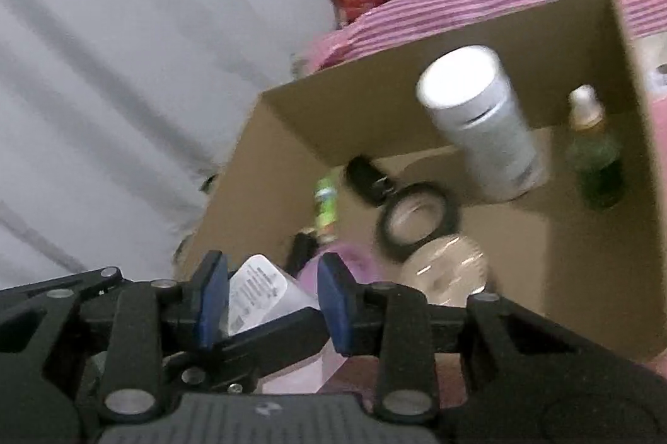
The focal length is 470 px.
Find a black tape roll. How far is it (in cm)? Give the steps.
Location: (421, 213)
Edge pixels: (377, 239), (453, 196)
Span in pixels = sqrt((453 - 377)^2 + (239 - 196)^2) = 87 px
True span ≈ 6.8 cm
Distance from the camera = focal length * true span / span in pixels = 470 * 6.8 / 87 = 36.7 cm
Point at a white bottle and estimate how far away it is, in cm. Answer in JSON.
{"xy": [467, 94], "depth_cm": 25.9}
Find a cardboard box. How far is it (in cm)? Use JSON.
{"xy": [596, 273], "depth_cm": 23.4}
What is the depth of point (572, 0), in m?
0.236
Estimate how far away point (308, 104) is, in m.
0.412
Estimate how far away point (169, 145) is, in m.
1.391
